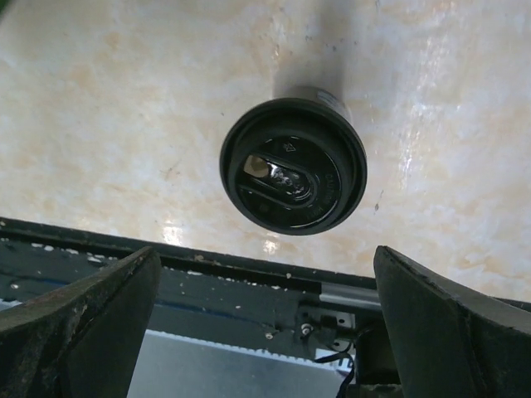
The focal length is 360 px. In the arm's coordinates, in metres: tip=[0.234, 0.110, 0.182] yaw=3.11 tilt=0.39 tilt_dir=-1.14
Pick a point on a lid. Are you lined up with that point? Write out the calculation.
Lid: at (294, 166)
Going straight down, the gripper lands at: (290, 179)
Gap right in the picture ≈ 0.002 m
Gap up in the picture ≈ 0.010 m
Picture right, in the arm's axes = (cos(yaw), sin(yaw)) = (cos(3.11), sin(3.11)) = (-1.000, 0.032)
Picture up, in the arm's axes = (-sin(yaw), cos(yaw)) = (-0.032, -1.000)
Move = gap right × picture right + gap up × picture up = 0.002 × (-1.000, 0.032) + 0.010 × (-0.032, -1.000) = (-0.002, -0.010) m
Goal = tip + move = (0.234, 0.110) + (-0.002, -0.010) = (0.232, 0.100) m
Distance to move = √((-0.002)² + (-0.010)²) = 0.010 m
Lined up (within 0.02 m)? 0.010 < 0.02, so yes
